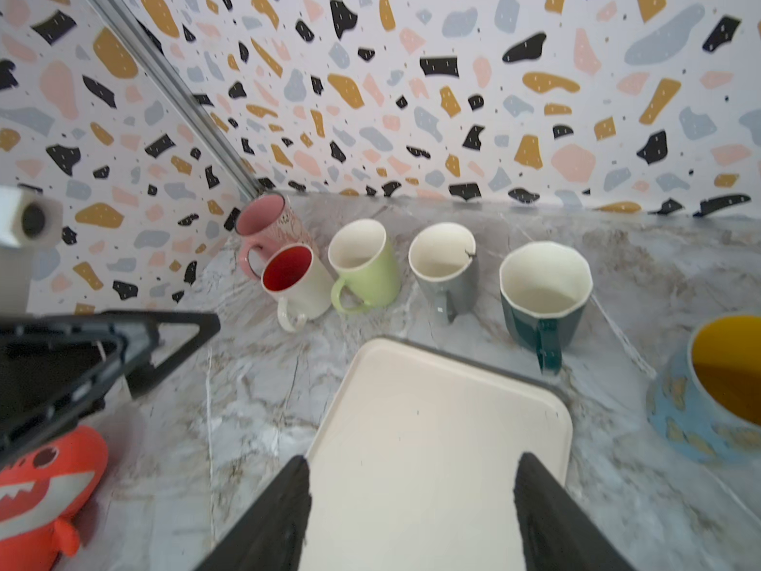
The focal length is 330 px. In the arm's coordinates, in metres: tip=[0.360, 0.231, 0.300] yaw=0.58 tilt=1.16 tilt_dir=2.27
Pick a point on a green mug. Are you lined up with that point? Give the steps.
Green mug: pixel (363, 238)
Going straight down, the gripper lands at: (495, 539)
Offset right in the image ~ -0.126 m
Offset up in the image ~ 0.315 m
Image right, in the arm's axes = (cos(yaw), sin(yaw)) = (cos(0.58), sin(0.58)) = (0.836, 0.548)
Image up, in the arm's axes = (-sin(yaw), cos(yaw)) = (-0.548, 0.836)
Move = offset right * image right + offset up * image up = -0.126 * (0.836, 0.548) + 0.315 * (-0.548, 0.836) = (-0.278, 0.194) m
Target = tip + move = (0.360, 0.231) + (-0.278, 0.194) = (0.082, 0.425) m
Distance to move = sqrt((-0.278)**2 + 0.194**2) = 0.339 m
Lined up (within 0.02 m)? 0.339 >= 0.02, so no
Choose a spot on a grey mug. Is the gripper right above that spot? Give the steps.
Grey mug: pixel (443, 248)
Going straight down, the gripper lands at: (495, 539)
Offset right in the image ~ -0.015 m
Offset up in the image ~ 0.276 m
Image right, in the arm's axes = (cos(yaw), sin(yaw)) = (cos(0.58), sin(0.58)) = (0.836, 0.548)
Image up, in the arm's axes = (-sin(yaw), cos(yaw)) = (-0.548, 0.836)
Move = offset right * image right + offset up * image up = -0.015 * (0.836, 0.548) + 0.276 * (-0.548, 0.836) = (-0.164, 0.223) m
Target = tip + move = (0.360, 0.231) + (-0.164, 0.223) = (0.196, 0.454) m
Distance to move = sqrt((-0.164)**2 + 0.223**2) = 0.277 m
Lined up (within 0.02 m)? 0.277 >= 0.02, so no
